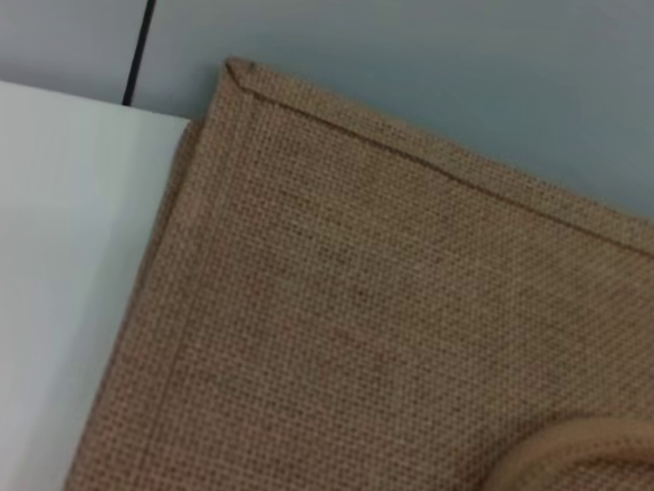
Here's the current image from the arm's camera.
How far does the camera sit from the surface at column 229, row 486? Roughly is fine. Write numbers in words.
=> two hundred thirty-nine millimetres
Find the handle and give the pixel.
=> column 578, row 453
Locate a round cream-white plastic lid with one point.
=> can't see any round cream-white plastic lid
